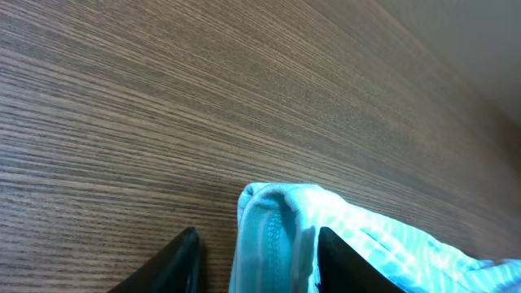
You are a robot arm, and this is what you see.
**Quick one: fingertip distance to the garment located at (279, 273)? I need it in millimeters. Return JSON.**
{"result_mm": 18}

